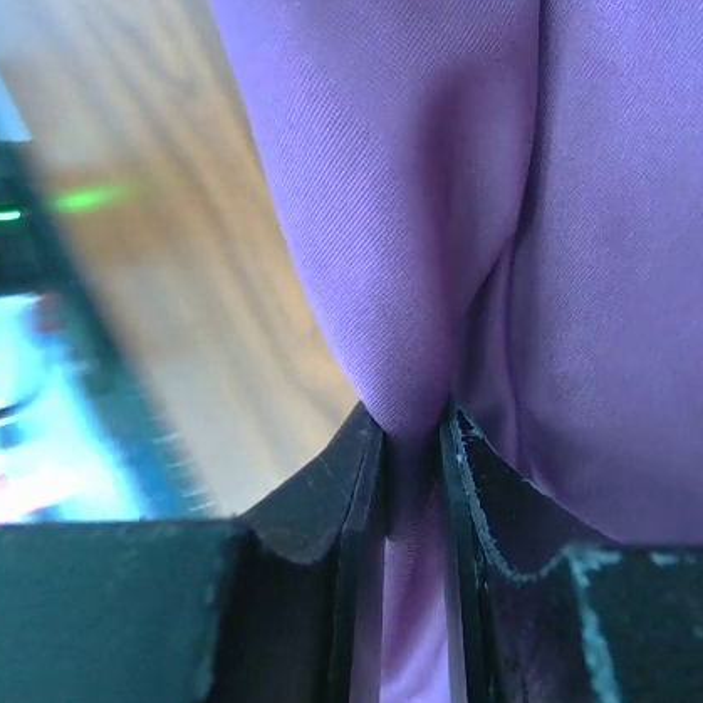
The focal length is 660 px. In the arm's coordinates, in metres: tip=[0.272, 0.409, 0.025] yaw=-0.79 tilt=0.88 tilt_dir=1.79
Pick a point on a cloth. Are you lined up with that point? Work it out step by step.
Cloth: at (606, 170)
Where the gripper would land if lowered straight down: (451, 391)
Error right in the image ≈ 0.035 m
Error up in the image ≈ 0.058 m
Image right, in the arm's axes = (cos(yaw), sin(yaw)) = (cos(-0.79), sin(-0.79)) = (0.704, -0.710)
Image up, in the arm's axes = (-sin(yaw), cos(yaw)) = (0.710, 0.704)
Move = error right × image right + error up × image up = 0.035 × (0.704, -0.710) + 0.058 × (0.710, 0.704) = (0.066, 0.016) m
Target = tip + move = (0.272, 0.409) + (0.066, 0.016) = (0.338, 0.425) m
Length of the move = √(0.066² + 0.016²) = 0.068 m
Lined up (within 0.02 m)? 0.068 ≥ 0.02, so no
